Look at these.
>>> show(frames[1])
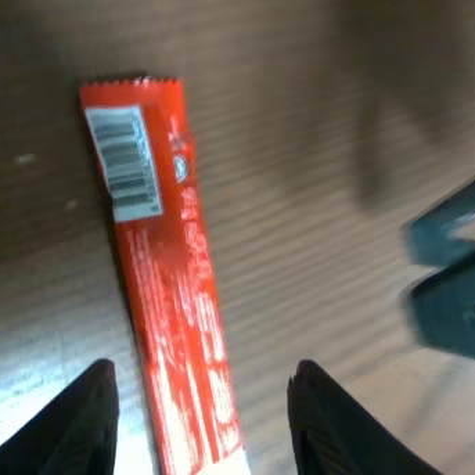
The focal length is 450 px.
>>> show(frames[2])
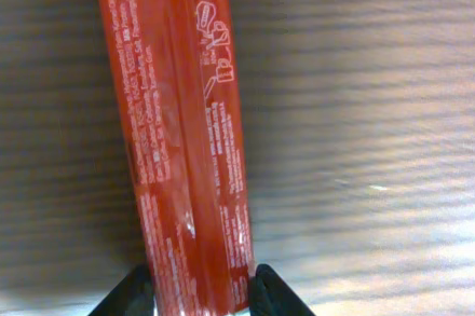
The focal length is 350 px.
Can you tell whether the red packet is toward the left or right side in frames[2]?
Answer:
left
